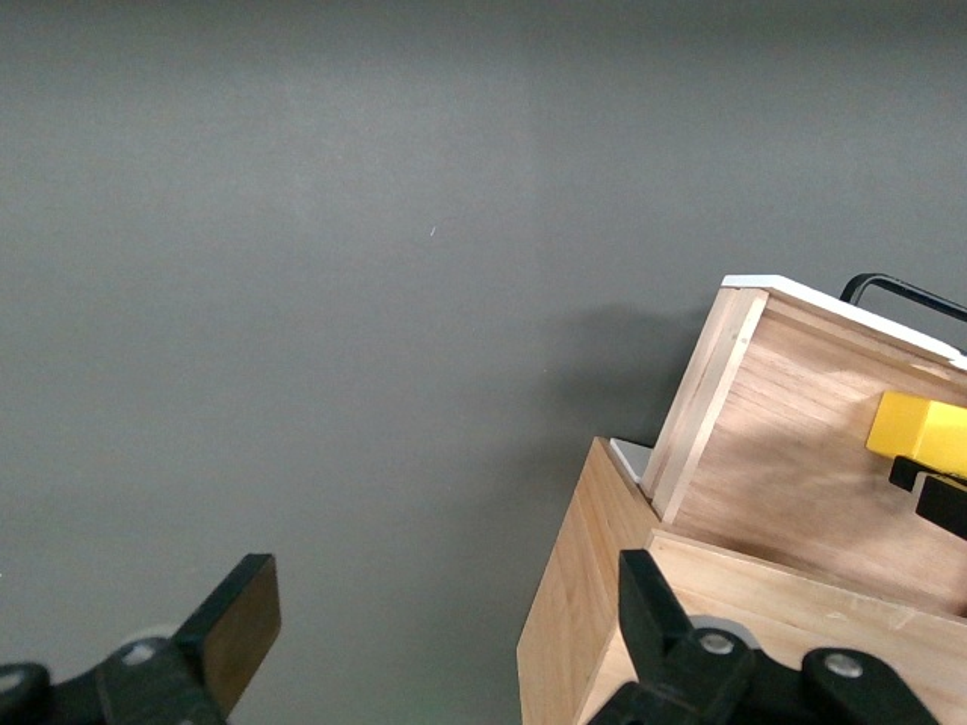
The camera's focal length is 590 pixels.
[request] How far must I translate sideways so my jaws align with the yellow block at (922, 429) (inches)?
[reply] right 13 inches
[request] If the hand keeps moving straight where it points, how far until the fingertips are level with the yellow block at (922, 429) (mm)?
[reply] about 261 millimetres
